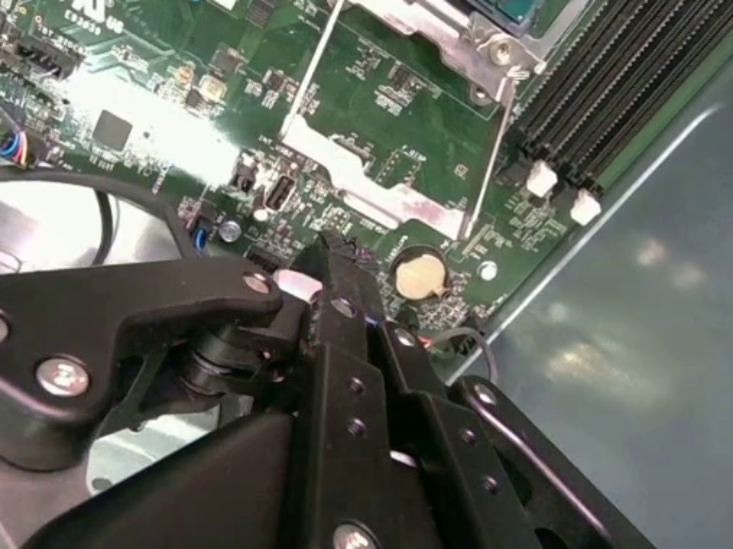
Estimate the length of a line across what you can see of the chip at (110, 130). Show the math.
Real size ≈ 1.1 cm
Edge pixels: (97, 124), (128, 139)
Size in the image = sqrt((128 - 97)^2 + (139 - 124)^2) = 34 px
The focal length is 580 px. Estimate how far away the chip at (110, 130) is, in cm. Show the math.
Depth = focal length * real size / size in the image = 580 * 1.1 / 34 = 18.8 cm
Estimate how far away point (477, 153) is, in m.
0.199
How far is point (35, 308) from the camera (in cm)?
7.6
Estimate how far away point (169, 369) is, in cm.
10.9
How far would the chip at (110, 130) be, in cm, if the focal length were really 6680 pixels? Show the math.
Depth = focal length * real size / size in the image = 6680 * 1.1 / 34 = 216.1 cm
